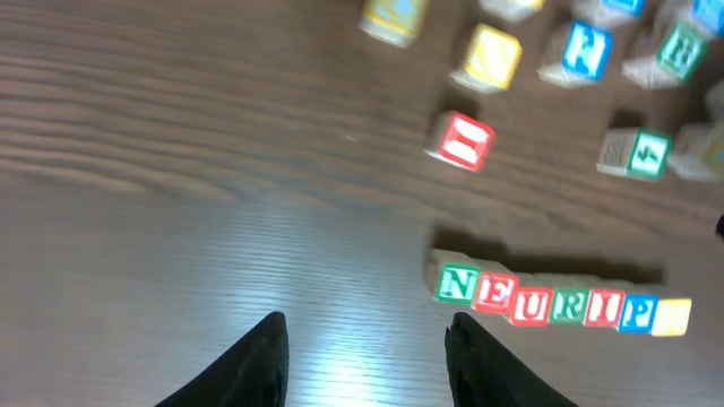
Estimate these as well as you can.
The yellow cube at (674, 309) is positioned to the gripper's right.
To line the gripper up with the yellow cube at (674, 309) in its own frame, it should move 24.6 cm right and 13.0 cm down.
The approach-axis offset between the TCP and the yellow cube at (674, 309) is 15.2 cm.
